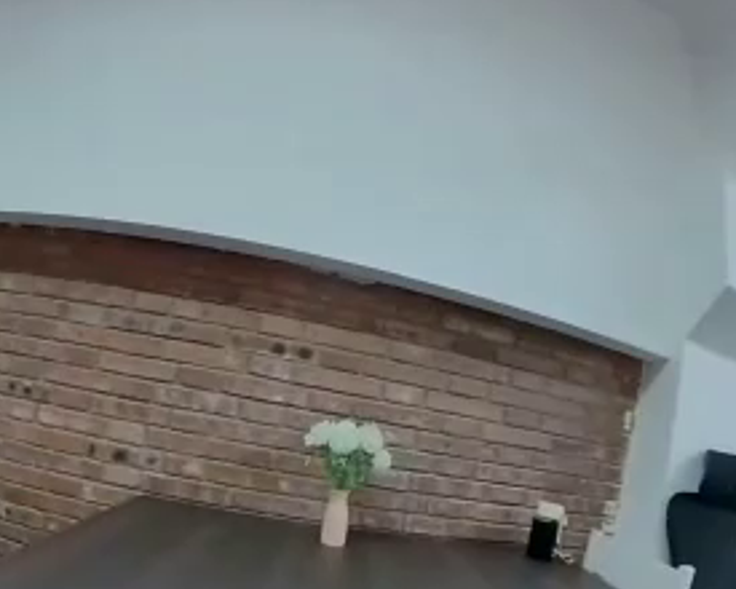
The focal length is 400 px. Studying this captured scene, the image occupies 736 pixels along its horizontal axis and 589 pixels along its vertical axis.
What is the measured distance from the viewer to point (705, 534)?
0.720 m

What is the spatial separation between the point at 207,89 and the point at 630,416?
1.608 metres

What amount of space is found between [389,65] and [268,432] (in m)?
1.089

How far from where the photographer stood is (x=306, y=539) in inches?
32.24

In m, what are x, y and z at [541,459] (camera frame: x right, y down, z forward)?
(0.508, 0.471, 1.045)

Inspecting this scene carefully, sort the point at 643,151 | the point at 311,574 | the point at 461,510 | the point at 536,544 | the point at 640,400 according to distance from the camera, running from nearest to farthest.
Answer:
the point at 311,574 < the point at 536,544 < the point at 461,510 < the point at 640,400 < the point at 643,151

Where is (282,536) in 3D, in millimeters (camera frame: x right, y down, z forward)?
(-218, 529, 816)

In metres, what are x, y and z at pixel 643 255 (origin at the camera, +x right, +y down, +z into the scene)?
(0.833, -0.169, 1.108)

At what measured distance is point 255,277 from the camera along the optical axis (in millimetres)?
1152

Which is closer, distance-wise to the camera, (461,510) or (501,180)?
(461,510)

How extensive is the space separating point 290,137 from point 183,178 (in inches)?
11.26

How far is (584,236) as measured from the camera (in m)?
1.104

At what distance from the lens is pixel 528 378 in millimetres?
1114

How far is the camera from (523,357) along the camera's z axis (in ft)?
3.714

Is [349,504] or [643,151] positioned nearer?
[349,504]

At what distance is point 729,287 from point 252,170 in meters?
1.309

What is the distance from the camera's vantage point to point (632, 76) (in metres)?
1.333

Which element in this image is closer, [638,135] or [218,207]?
[218,207]

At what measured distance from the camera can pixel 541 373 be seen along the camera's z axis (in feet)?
3.679

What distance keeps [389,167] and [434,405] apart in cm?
65.1

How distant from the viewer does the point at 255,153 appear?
3.610 feet

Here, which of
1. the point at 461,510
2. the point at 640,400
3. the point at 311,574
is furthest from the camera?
the point at 640,400

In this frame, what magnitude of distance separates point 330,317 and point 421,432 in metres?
0.401
